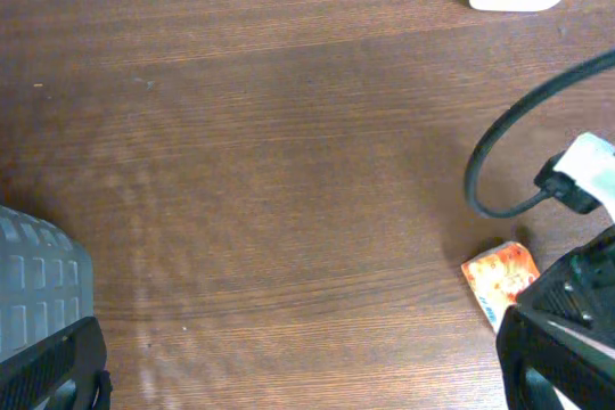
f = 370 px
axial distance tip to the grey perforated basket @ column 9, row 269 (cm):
12.6
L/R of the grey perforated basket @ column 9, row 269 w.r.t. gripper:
left
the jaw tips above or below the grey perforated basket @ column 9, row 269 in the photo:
below
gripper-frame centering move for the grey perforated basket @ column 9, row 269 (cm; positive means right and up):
-18.5, -7.1
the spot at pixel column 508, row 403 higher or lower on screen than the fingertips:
lower
